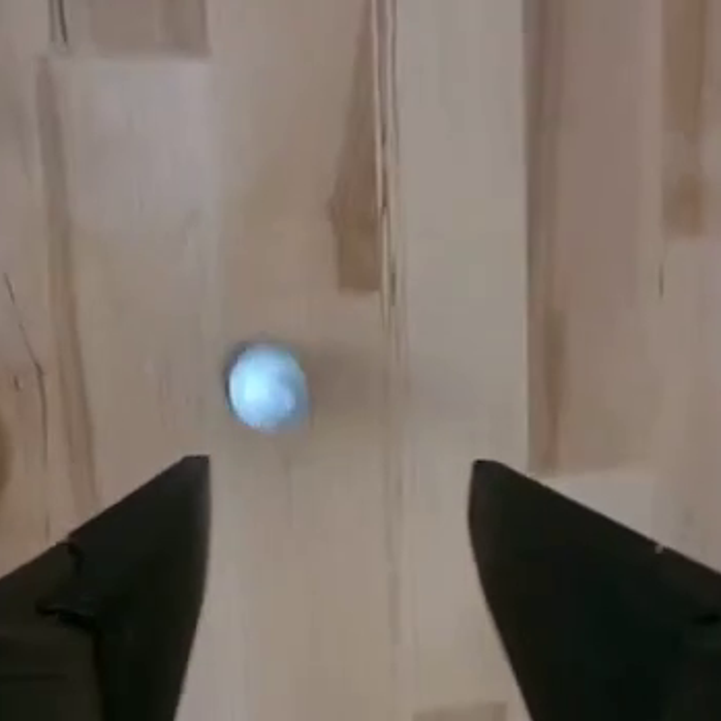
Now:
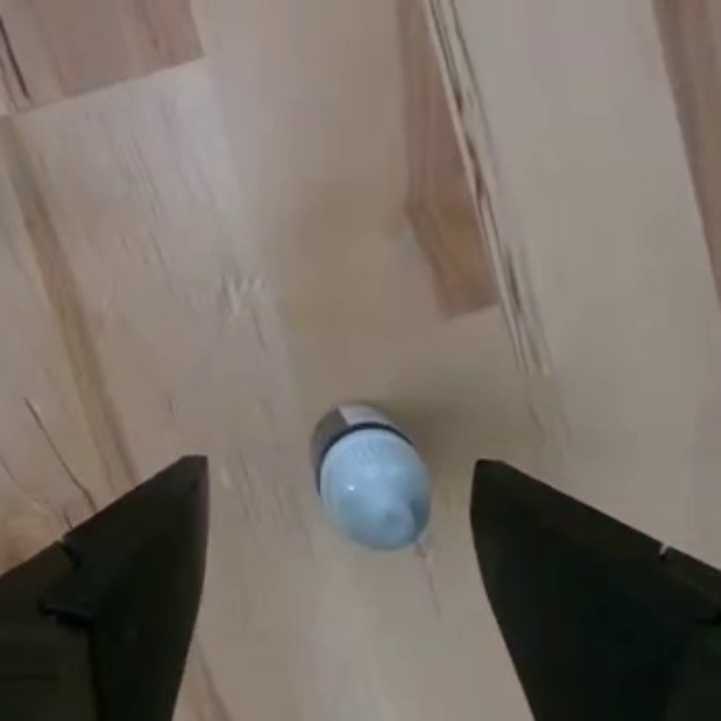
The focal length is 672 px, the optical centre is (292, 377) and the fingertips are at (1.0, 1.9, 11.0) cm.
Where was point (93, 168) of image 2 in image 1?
[105, 116]
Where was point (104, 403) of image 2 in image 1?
[69, 296]
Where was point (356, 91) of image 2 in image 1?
[312, 116]
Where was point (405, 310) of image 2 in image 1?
[312, 281]
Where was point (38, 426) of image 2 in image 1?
[11, 300]
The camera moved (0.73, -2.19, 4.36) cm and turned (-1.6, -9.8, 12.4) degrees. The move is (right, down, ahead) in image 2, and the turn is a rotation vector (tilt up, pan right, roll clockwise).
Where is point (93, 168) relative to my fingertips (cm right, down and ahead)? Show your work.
Same point in image 1: (105, 116)
Lens distortion: small
Corrected for the turn = (105, 116) rotated by (1.6, 9.8, -12.4) degrees = (171, 138)
Disparity in x = 171 − 93 = 78 px
Pixels from centre = 171 − 292 = -121 px
Depth = (focal length × move right − pixels from centre × move ahead) ÷ disparity = (672 × 0.73 − (-121) × 4.36) ÷ 78 = (490.56 − (-527.56)) ÷ 78 = 1018.12 ÷ 78 = 13.1 cm
Right of the camera = (x − centre x) × depth ÷ focal length = (93 − 292) × 13.1 ÷ 672 = -3.9 cm
Down from the camera = (y − centre y) × depth ÷ focal length = (168 − 377) × 13.1 ÷ 672 = -4.1 cm
From the fingertips = (right, down, depth) − fingertips = (-3.9, -4.1, 13.1) − (1.0, 1.9, 11.0) = (-4.9, -6.0, 2.1) cm
Is that point where the fingertips would close? no
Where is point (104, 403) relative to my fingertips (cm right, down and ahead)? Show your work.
Same point in image 1: (69, 296)
Lens distortion: small
Corrected for the turn = (69, 296) rotated by (1.6, 9.8, -12.4) degrees = (176, 317)
Disparity in y = 317 − 403 = -86 px
Pixels from centre = 317 − 377 = -60 px
Depth = (focal length × move down − pixels from centre × move ahead) ÷ disparity = (672 × (-2.19) − (-60) × 4.36) ÷ (-86) = (-1471.68 − (-261.6)) ÷ (-86) = -1210.08 ÷ (-86) = 14.1 cm
Right of the camera = (x − centre x) × depth ÷ focal length = (104 − 292) × 14.1 ÷ 672 = -3.9 cm
Down from the camera = (y − centre y) × depth ÷ focal length = (403 − 377) × 14.1 ÷ 672 = 0.5 cm
From the fingertips = (right, down, depth) − fingertips = (-3.9, 0.5, 14.1) − (1.0, 1.9, 11.0) = (-4.9, -1.4, 3.1) cm
Is that point where the fingertips would close? no
